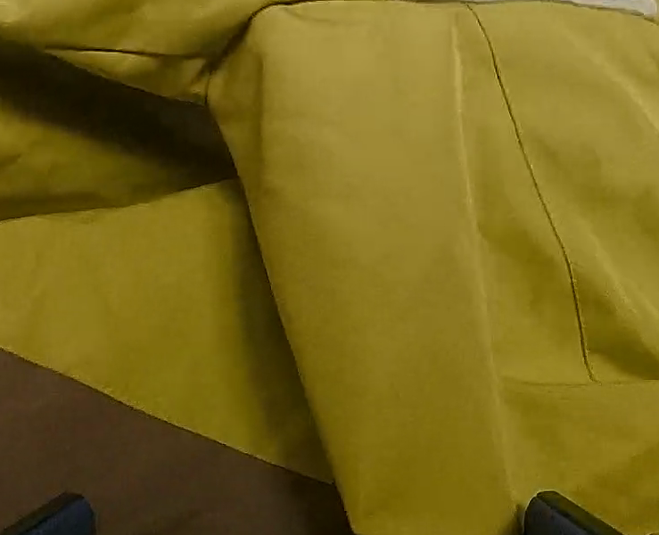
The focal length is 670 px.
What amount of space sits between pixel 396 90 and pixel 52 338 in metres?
0.11

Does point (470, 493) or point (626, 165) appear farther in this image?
point (626, 165)

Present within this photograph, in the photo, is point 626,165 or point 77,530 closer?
point 77,530

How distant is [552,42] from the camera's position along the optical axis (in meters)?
0.19

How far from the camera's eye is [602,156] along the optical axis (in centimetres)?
18.1

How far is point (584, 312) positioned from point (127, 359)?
12.4 centimetres

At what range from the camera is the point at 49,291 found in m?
0.18

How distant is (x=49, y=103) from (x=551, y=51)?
0.515ft

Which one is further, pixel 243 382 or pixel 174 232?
pixel 174 232

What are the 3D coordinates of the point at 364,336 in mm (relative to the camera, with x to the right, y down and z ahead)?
(7, 14, 139)

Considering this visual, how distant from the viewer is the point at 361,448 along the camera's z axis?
13.0 centimetres

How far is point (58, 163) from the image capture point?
0.20 metres

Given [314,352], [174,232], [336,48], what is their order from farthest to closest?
1. [174,232]
2. [336,48]
3. [314,352]

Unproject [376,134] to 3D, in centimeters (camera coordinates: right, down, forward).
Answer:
(1.1, -3.2, 15.9)

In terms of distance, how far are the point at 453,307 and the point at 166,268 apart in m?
0.09

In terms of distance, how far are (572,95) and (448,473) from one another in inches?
4.74

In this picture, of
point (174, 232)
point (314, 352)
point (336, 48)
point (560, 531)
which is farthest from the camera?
point (174, 232)

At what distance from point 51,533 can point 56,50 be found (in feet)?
0.43

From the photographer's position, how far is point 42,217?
0.675 feet

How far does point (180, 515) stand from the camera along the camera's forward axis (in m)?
0.14

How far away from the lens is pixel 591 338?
0.17 m

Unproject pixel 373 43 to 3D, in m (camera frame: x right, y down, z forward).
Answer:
(0.012, -0.060, 0.172)

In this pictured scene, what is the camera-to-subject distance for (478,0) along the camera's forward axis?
0.19 m
